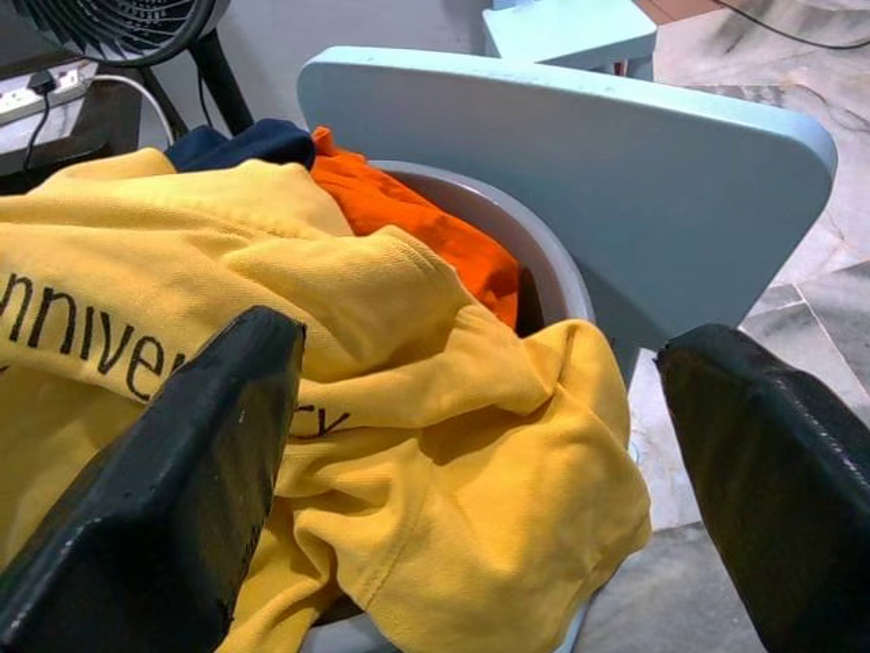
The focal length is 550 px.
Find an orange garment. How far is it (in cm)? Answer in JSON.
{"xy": [373, 200], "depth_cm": 33.4}
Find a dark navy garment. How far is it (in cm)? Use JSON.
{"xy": [276, 142], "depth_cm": 32.7}
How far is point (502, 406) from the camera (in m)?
0.241
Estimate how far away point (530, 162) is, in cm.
36.6
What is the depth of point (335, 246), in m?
0.227
